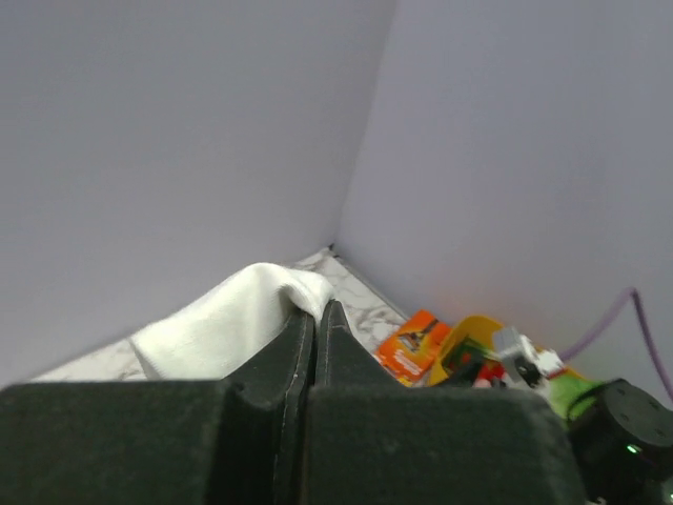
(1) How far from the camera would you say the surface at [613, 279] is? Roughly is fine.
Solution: Approximately 68 cm.
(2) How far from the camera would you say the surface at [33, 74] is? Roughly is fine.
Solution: Approximately 44 cm.
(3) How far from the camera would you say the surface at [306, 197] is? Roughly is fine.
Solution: Approximately 92 cm.
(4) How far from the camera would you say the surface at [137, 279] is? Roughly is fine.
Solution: Approximately 71 cm.
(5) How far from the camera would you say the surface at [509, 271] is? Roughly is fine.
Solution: Approximately 80 cm.
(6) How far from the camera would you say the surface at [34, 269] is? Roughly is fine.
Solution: Approximately 57 cm.
